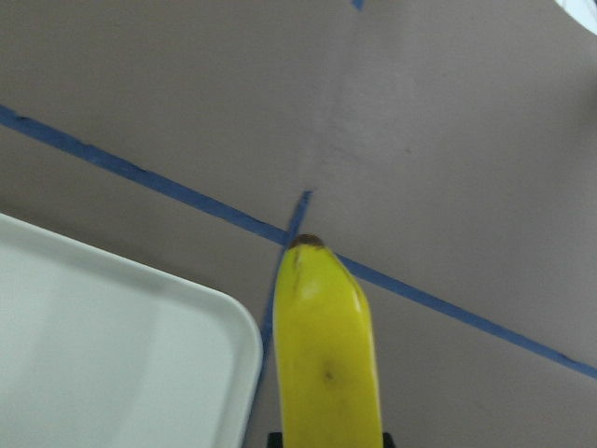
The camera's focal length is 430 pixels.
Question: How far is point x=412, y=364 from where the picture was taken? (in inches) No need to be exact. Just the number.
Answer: 13

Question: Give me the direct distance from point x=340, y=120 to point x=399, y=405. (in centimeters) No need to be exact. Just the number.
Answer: 22

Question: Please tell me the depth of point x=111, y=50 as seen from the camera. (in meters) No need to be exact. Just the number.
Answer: 0.26

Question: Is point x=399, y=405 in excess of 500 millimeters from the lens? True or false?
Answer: False

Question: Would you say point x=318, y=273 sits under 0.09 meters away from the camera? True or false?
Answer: False

